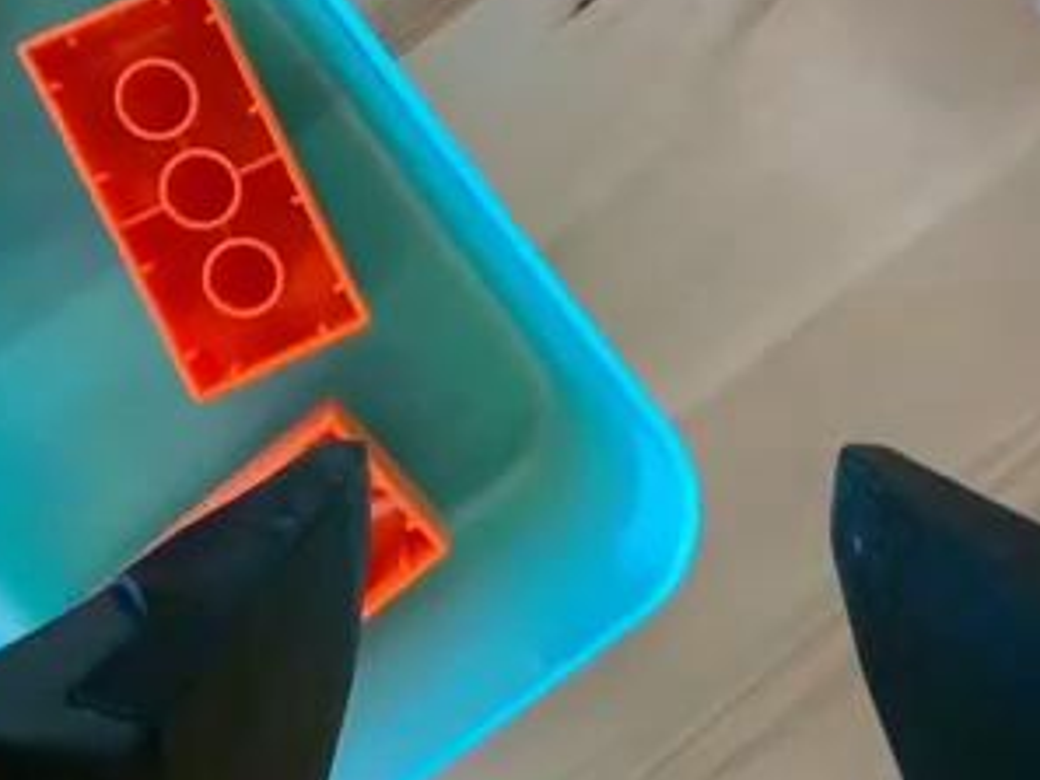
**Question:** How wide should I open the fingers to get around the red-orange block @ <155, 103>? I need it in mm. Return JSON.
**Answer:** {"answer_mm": 32}

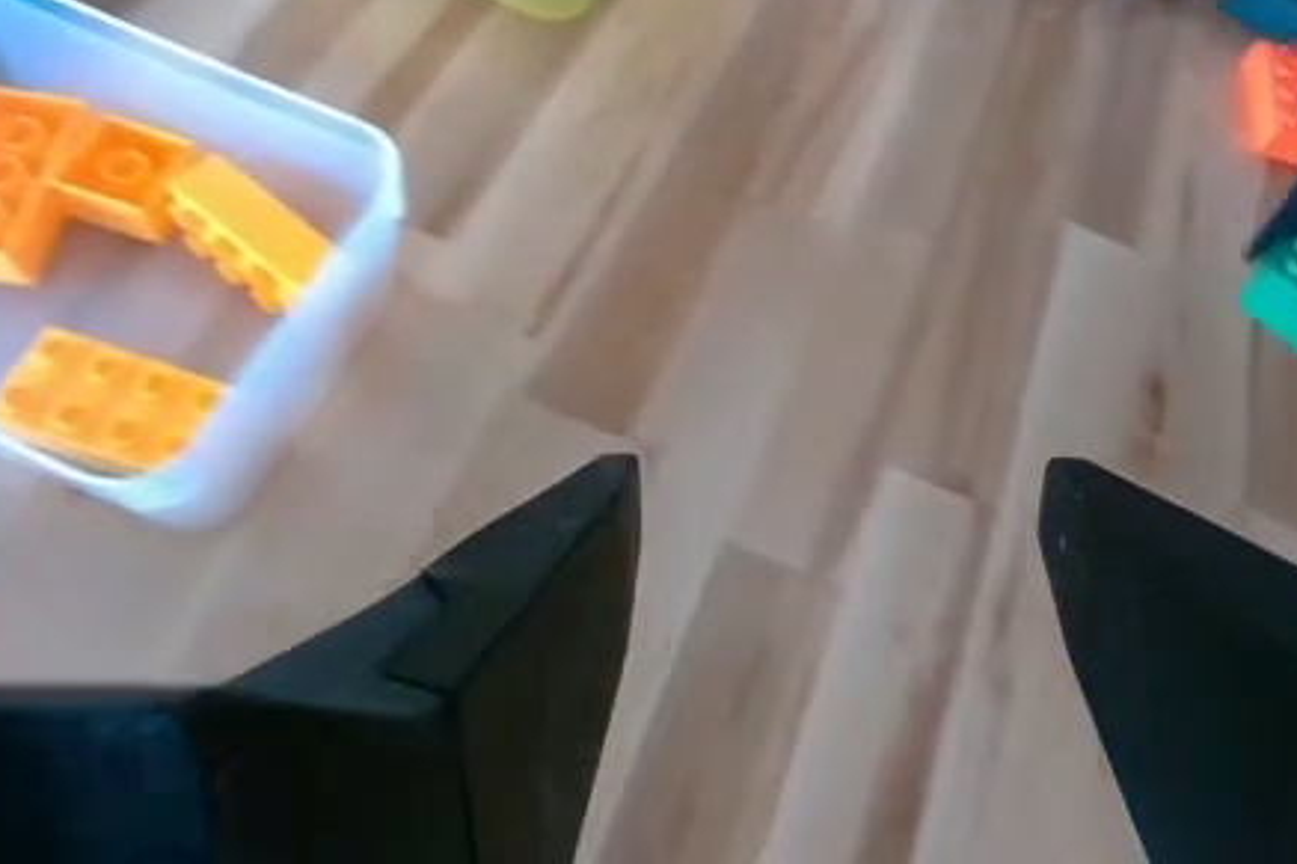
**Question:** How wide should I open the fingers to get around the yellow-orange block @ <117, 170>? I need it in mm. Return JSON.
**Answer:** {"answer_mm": 34}

